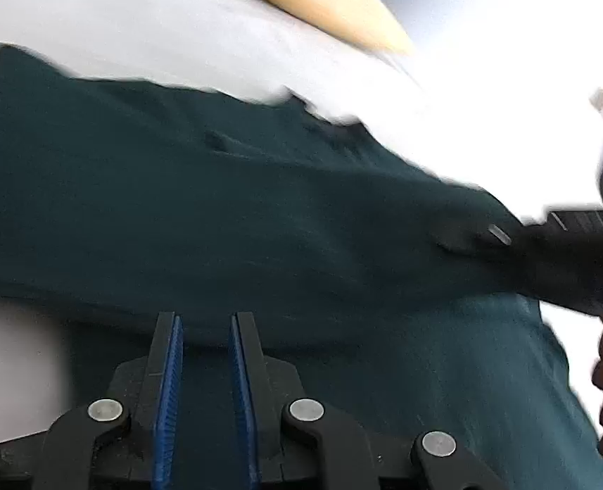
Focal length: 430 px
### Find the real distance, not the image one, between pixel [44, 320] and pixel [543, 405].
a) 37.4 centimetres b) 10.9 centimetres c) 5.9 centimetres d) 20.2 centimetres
a

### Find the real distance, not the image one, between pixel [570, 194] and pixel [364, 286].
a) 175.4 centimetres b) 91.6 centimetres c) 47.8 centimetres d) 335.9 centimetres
a

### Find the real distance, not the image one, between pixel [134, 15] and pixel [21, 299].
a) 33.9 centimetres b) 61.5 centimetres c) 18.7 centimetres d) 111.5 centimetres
a

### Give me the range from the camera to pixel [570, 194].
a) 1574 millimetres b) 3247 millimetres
a

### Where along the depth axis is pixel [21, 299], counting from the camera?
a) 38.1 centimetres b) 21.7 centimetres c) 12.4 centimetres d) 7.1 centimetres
c

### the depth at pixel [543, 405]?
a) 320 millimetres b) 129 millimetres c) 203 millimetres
a

